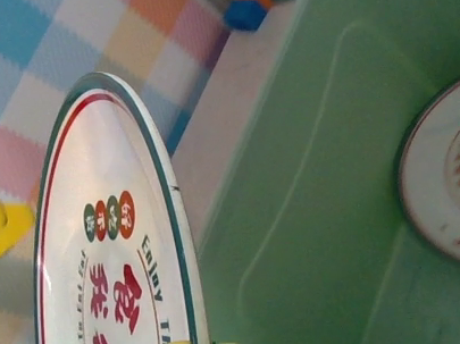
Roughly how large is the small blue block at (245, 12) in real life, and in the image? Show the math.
Actual size ≈ 5.0 cm
Endpoints: (237, 29), (252, 0)
Size in the image = sqrt((252 - 237)^2 + (29 - 0)^2) = 33 px
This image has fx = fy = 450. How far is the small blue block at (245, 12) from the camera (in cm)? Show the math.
Distance = focal length * actual size / size in the image = 450 * 5.0 / 33 = 68.2 cm
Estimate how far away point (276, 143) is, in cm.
29.5
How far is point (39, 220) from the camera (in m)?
0.23
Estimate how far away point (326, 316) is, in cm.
34.2
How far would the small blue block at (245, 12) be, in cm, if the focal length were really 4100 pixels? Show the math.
Distance = focal length * actual size / size in the image = 4100 * 5.0 / 33 = 621.2 cm
